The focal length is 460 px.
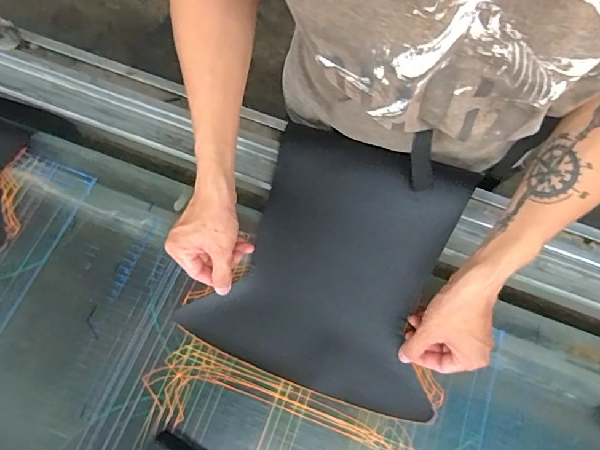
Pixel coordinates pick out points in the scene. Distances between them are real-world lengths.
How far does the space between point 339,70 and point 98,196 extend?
1.263 feet

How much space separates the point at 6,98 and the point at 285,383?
0.565 meters

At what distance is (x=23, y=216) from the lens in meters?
0.593

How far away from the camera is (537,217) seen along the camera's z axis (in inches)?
17.18

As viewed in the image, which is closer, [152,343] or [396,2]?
[396,2]

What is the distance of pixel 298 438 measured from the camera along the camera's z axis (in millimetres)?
509

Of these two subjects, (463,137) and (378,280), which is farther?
(378,280)

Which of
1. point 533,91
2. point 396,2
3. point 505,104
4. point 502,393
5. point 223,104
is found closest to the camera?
point 396,2

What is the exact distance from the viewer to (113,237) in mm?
588

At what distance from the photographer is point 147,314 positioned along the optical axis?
55.3cm

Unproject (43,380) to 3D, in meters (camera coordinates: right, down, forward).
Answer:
(-0.288, 0.176, 0.520)

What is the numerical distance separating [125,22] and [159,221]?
1.503m

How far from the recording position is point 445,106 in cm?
39.1

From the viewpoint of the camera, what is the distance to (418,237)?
0.570 metres

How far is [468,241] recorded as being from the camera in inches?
25.12

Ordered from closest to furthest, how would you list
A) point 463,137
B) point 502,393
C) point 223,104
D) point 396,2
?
point 396,2 < point 463,137 < point 223,104 < point 502,393

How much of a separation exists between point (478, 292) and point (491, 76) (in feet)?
0.710

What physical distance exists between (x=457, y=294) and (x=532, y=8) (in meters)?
0.287

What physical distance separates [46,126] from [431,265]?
56.6 centimetres

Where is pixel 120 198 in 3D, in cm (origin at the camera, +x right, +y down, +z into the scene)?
(-23.8, -3.5, 61.1)

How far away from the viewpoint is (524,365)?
0.553m

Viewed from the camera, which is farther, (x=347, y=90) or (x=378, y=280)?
(x=378, y=280)

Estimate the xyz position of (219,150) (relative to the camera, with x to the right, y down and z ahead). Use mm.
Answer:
(-86, -79, 492)
